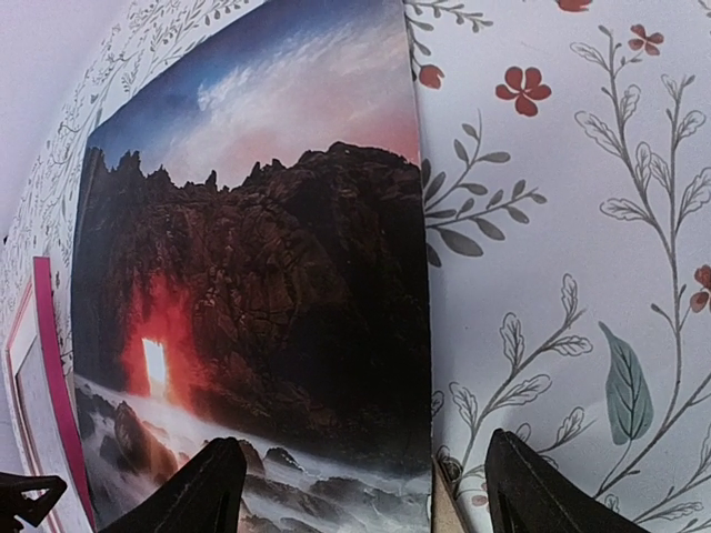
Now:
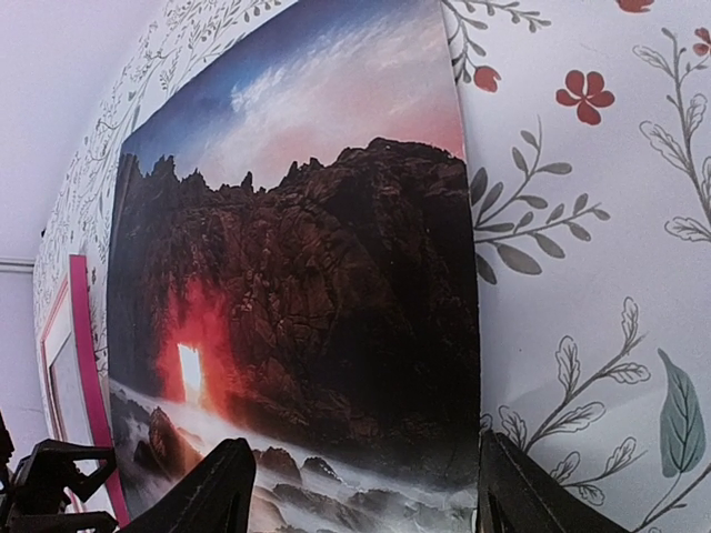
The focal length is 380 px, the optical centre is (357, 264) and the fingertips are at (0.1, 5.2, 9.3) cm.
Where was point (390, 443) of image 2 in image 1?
[348, 432]
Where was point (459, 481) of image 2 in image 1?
[413, 468]
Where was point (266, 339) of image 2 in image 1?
[228, 333]
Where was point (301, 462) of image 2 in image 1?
[264, 453]
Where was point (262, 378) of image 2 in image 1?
[225, 371]
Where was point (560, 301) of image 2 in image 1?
[502, 280]
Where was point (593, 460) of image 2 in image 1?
[544, 431]
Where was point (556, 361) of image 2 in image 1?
[500, 337]
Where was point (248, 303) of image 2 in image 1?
[211, 299]
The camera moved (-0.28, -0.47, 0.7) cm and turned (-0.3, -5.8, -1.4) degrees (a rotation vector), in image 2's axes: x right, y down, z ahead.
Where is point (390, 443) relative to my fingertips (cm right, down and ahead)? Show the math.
In image 1: (348, 432)
Lens distortion: too large to triangulate
Depth ≈ 11.1 cm
Right of the camera ≈ 1.0 cm
Down from the camera ≈ 5.7 cm
Offset = (right, down, depth) − fingertips = (1.0, 5.7, 11.1) − (0.1, 5.2, 9.3) = (0.9, 0.5, 1.8) cm
Would the fingertips close on that exact spot? maybe
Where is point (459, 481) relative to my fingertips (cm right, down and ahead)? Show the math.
In image 1: (413, 468)
Lens distortion: too large to triangulate
Depth ≈ 9.8 cm
Right of the camera ≈ 3.0 cm
Down from the camera ≈ 6.5 cm
Offset = (right, down, depth) − fingertips = (3.0, 6.5, 9.8) − (0.1, 5.2, 9.3) = (2.9, 1.3, 0.5) cm
Would the fingertips close on that exact spot? maybe
